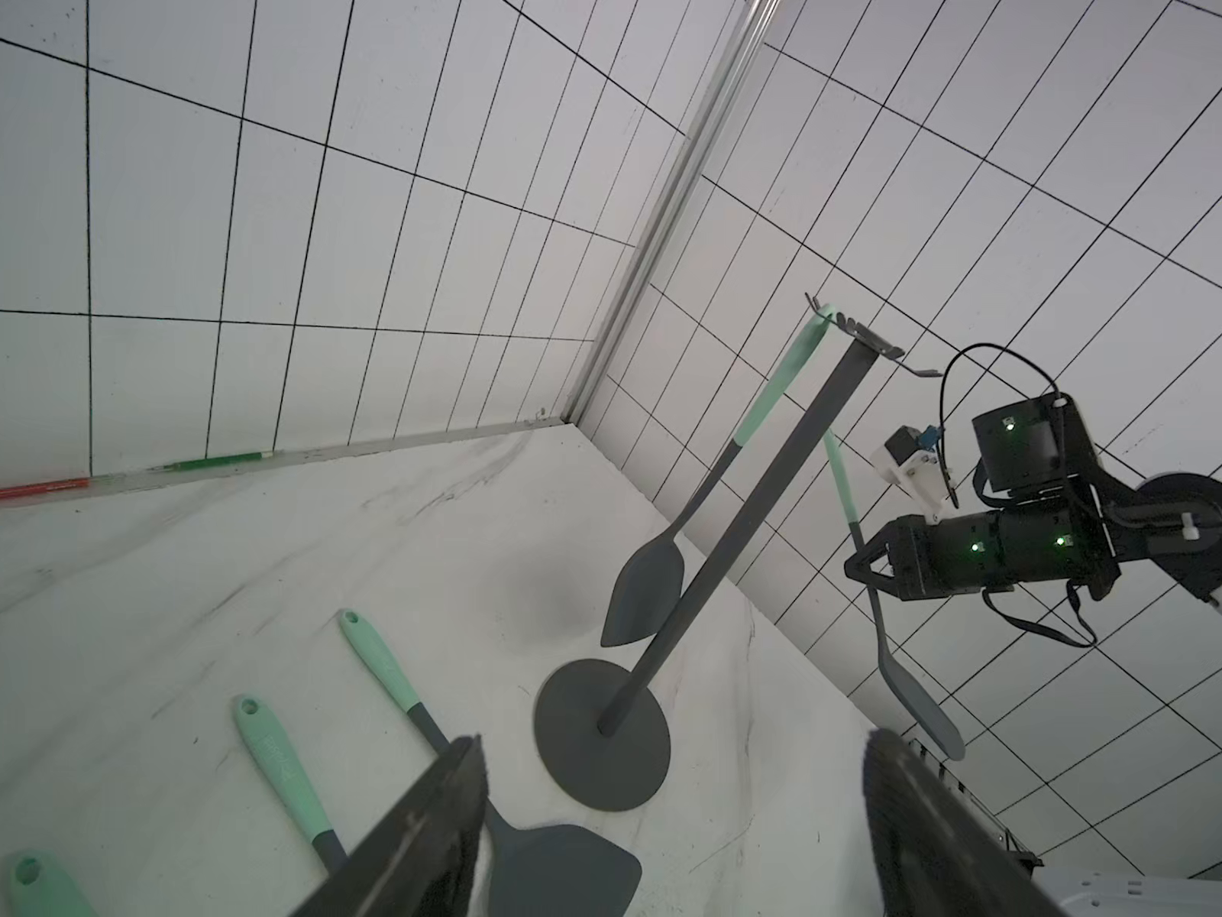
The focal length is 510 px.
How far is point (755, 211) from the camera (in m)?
0.723
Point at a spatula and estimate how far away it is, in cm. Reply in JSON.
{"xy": [560, 870], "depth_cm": 37.7}
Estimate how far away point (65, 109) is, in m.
0.314
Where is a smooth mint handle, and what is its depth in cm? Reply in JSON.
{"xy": [260, 727], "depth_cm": 35.2}
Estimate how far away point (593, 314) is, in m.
0.849
